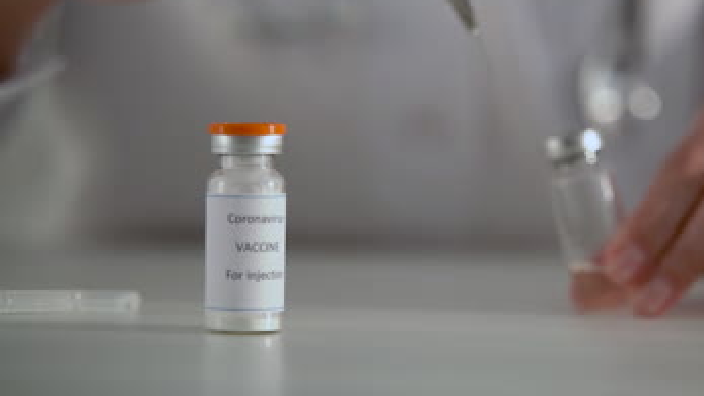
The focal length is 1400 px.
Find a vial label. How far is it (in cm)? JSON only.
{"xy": [244, 252], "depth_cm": 33.4}
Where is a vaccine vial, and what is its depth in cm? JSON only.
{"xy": [246, 230], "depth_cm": 33.5}
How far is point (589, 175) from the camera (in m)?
0.400
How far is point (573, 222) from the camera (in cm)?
40.2
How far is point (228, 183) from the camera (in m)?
0.339
